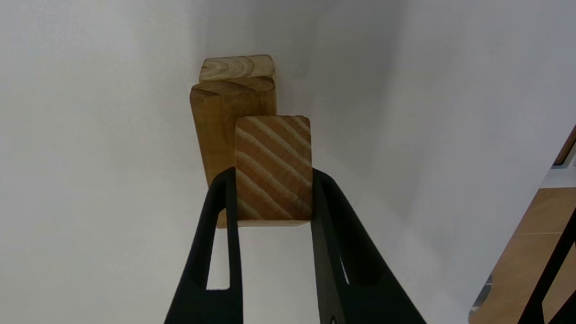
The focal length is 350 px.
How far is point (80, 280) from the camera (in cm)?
24.1
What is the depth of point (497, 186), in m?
0.193
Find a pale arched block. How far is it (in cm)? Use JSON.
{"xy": [237, 67], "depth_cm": 13.3}
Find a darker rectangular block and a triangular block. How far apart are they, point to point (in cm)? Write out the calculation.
Darker rectangular block: pixel (214, 120), depth ~ 11.5 cm
Triangular block: pixel (273, 158), depth ~ 10.9 cm
Gap in the image plane ~ 2.3 cm
Depth gap = 11.5 - 10.9 = 0.6 cm
Distance = sqrt(gap in the image plane**2 + depth gap**2) = sqrt(2.3**2 + 0.6**2) = 2.4 cm
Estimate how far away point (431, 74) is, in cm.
15.6
